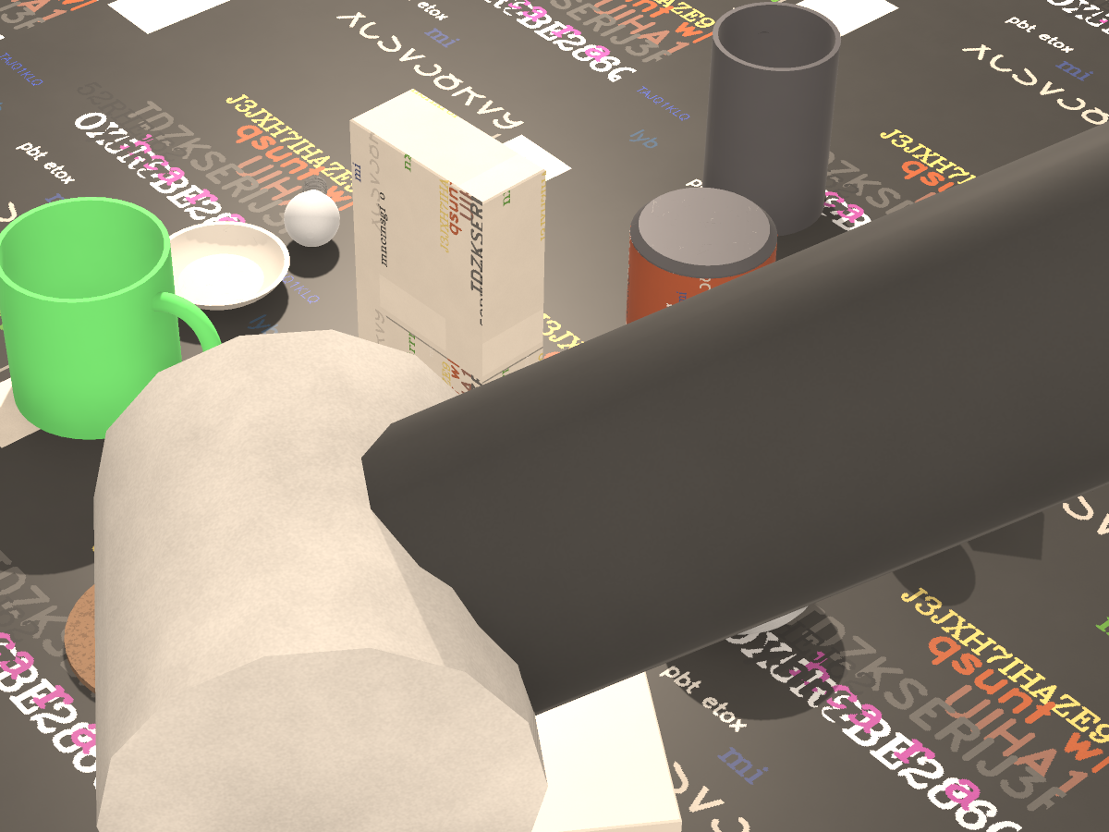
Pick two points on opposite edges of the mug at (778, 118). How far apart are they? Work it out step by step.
Real span ≈ 7.0 cm
Edges: (707, 111), (832, 124)
Span in pixels = √((832 − 707)² + (124 − 111)²) = 126 px
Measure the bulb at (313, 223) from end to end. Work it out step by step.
Real span ≈ 3.1 cm
Edges: (300, 193), (323, 244)
Span in pixels = √((323 − 300)² + (244 − 193)²) = 56 px
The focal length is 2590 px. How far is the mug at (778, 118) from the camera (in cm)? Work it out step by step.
Depth = focal length × real span ÷ span in pixels = 2590 × 7.0 ÷ 126 = 143.9 cm
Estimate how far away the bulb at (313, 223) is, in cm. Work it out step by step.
Depth = focal length × real span ÷ span in pixels = 2590 × 3.1 ÷ 56 = 143.4 cm
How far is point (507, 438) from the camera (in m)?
0.555
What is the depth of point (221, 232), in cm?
145.0
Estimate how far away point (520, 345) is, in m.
1.267
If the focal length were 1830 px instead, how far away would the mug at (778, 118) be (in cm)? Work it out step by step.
Depth = focal length × real span ÷ span in pixels = 1830 × 7.0 ÷ 126 = 101.7 cm
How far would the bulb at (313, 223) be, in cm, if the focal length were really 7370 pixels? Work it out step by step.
Depth = focal length × real span ÷ span in pixels = 7370 × 3.1 ÷ 56 = 408.0 cm
